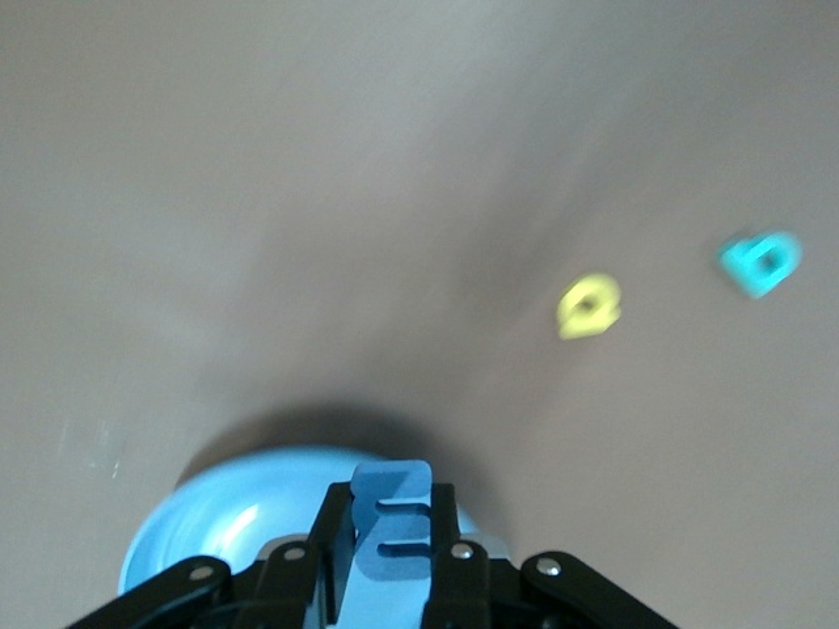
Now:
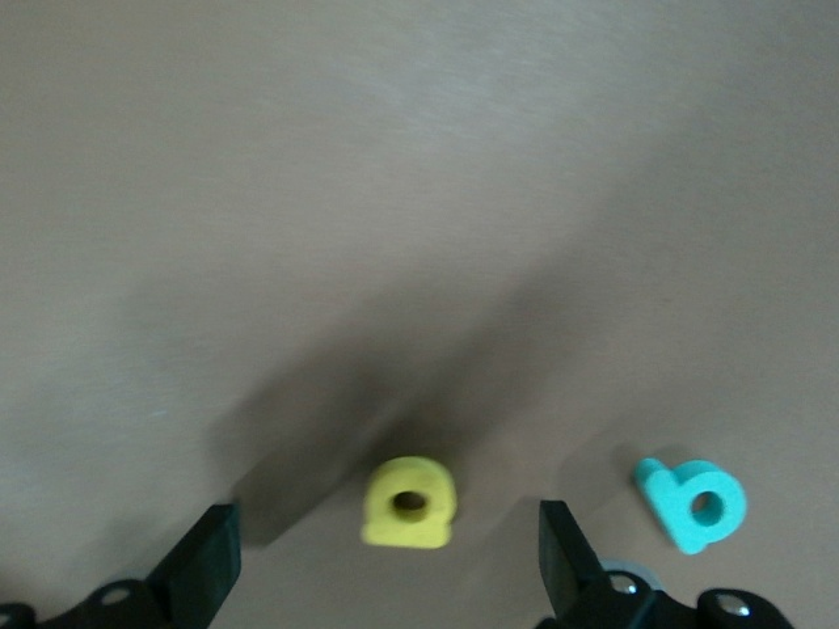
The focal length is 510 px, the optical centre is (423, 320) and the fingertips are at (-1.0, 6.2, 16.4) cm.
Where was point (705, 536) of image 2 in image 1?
[771, 279]
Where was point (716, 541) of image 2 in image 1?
[780, 281]
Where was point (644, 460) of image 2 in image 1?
[722, 244]
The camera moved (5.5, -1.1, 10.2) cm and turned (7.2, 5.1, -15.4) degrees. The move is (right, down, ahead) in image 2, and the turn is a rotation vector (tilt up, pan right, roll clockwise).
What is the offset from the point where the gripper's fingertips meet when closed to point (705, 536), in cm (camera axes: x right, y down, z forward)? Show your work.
In image 1: (771, 279)
Lens distortion: small
With the camera's turn undone = (771, 279) rotated by (-7.2, -5.1, 15.4) degrees = (701, 427)
Shift in y = 427 - 536 = -109 px
Pixels from centre = 427 - 320 = 107 px
Depth = (focal length * move down - pixels from centre * move ahead) / shift = (510 * (-1.1) - 107 * 10.2) / (-109) = (-561 - 1091.4) / (-109) = -1652.4 / (-109) = 15.2 cm
Right of the camera ≈ 8.6 cm
Down from the camera ≈ 6.5 cm
From the fingertips = (right, down, depth) - fingertips = (8.6, 6.5, 15.2) - (-1.0, 6.2, 16.4) = (9.6, 0.3, -1.2) cm
Between the fingers? no
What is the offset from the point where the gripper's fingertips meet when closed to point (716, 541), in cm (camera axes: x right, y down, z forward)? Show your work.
In image 1: (780, 281)
Lens distortion: small
With the camera's turn undone = (780, 281) rotated by (-7.2, -5.1, 15.4) degrees = (709, 431)
Shift in y = 431 - 541 = -110 px
Pixels from centre = 431 - 320 = 111 px
Depth = (focal length * move down - pixels from centre * move ahead) / shift = (510 * (-1.1) - 111 * 10.2) / (-110) = (-561 - 1132.2) / (-110) = -1693.2 / (-110) = 15.4 cm
Right of the camera ≈ 9.0 cm
Down from the camera ≈ 6.8 cm
From the fingertips = (right, down, depth) - fingertips = (9.0, 6.8, 15.4) - (-1.0, 6.2, 16.4) = (10.0, 0.6, -1.0) cm
Between the fingers? no
